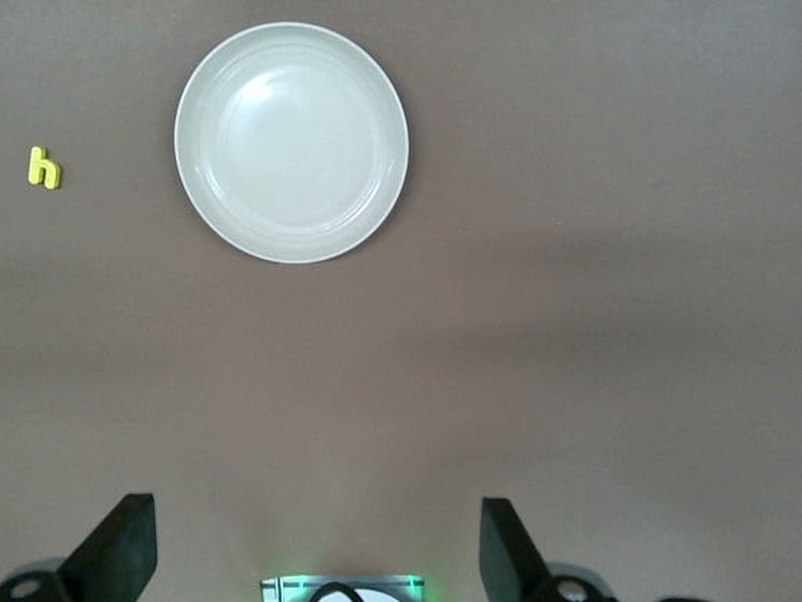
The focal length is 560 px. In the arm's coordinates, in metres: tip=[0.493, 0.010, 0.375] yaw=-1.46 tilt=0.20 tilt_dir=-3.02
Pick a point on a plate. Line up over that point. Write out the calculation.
Plate: pixel (293, 145)
Spot straight below the gripper: (342, 252)
Offset right in the picture: about -0.042 m
Offset up in the picture: about 0.093 m
Picture right, in the arm's axes = (cos(yaw), sin(yaw)) = (cos(-1.46), sin(-1.46)) = (0.111, -0.994)
Picture up, in the arm's axes = (-sin(yaw), cos(yaw)) = (0.994, 0.111)
Move = offset right * picture right + offset up * picture up = -0.042 * (0.111, -0.994) + 0.093 * (0.994, 0.111) = (0.088, 0.052) m
Goal = tip + move = (0.493, 0.010) + (0.088, 0.052) = (0.581, 0.062) m
Length of the move = sqrt(0.088^2 + 0.052^2) = 0.102 m
Lined up before moving (within 0.02 m)? 0.102 >= 0.02, so no
